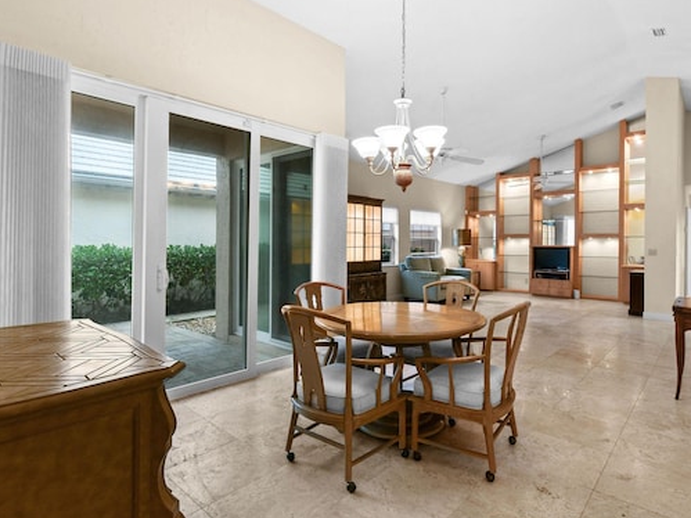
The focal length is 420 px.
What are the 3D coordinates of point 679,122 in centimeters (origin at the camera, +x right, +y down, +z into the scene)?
(550, -225, 660)

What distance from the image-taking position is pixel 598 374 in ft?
12.8

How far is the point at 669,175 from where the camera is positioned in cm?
655

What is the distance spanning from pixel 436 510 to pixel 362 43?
435cm

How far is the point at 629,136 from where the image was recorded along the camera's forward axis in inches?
324

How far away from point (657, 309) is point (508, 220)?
14.2 ft

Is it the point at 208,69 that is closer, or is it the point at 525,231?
the point at 208,69

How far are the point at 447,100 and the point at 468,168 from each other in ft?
12.9

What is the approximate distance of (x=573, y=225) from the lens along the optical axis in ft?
30.1

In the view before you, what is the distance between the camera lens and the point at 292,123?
418cm

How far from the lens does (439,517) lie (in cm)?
191

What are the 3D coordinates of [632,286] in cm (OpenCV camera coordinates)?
(501, 47, 709)

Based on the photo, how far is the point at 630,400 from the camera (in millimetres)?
3229

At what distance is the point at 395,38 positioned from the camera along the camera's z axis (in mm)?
4490

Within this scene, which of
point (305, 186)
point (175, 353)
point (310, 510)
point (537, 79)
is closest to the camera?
point (310, 510)

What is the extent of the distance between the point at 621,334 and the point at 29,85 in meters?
6.71

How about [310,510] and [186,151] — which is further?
[186,151]

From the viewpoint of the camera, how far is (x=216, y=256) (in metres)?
3.81

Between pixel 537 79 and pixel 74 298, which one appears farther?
pixel 537 79

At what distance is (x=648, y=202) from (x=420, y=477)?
270 inches

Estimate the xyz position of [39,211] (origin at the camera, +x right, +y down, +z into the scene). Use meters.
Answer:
(-1.83, -0.29, 2.66)

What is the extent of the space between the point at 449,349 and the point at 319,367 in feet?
4.16

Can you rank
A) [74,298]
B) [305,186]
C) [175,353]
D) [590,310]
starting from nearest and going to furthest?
[74,298] → [175,353] → [305,186] → [590,310]
